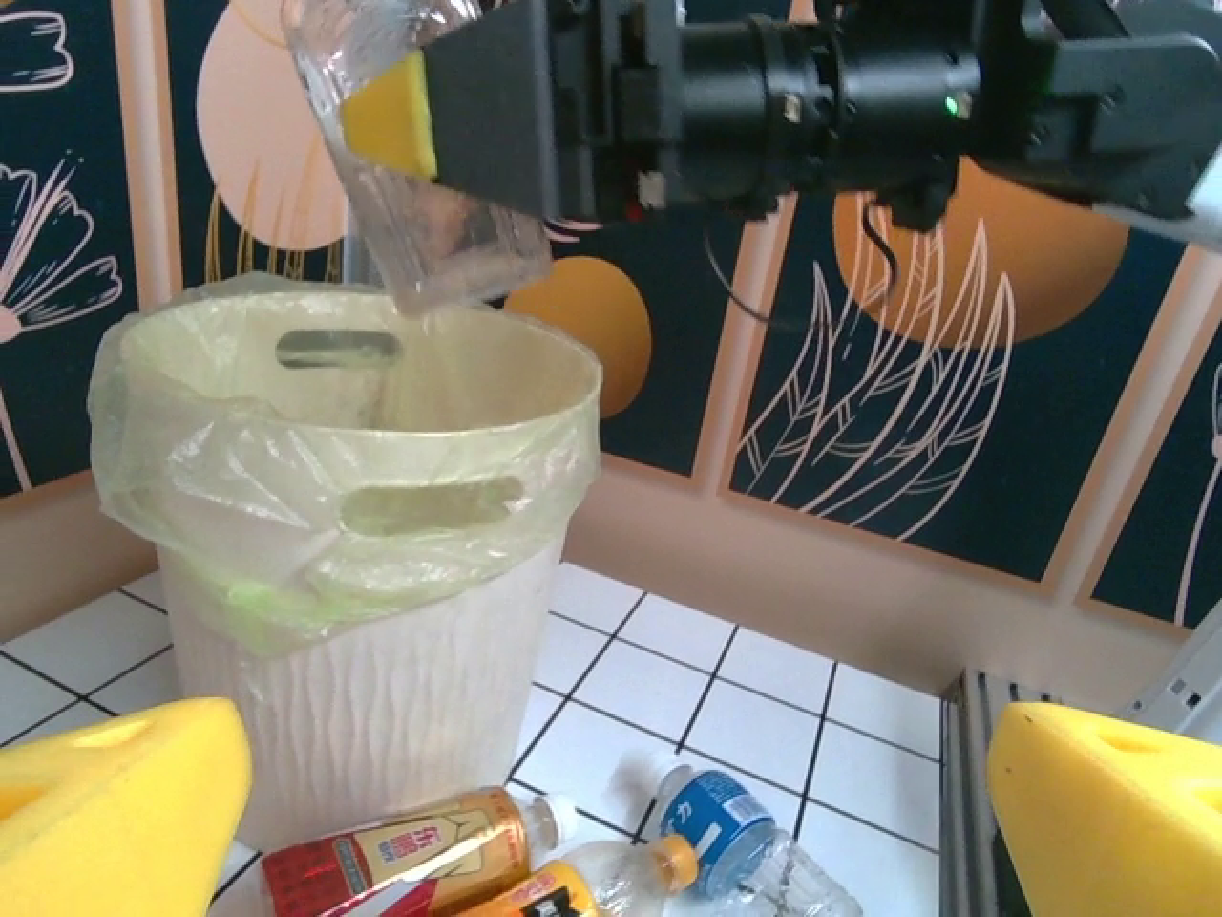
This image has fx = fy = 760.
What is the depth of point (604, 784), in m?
0.550
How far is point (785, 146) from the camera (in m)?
0.244
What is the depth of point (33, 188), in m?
0.526
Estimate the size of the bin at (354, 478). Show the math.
Actual span ≈ 34.8 cm
Edges: (307, 287), (455, 789)
Span in the image = sqrt((455 - 307)^2 + (789 - 287)^2) = 523 px
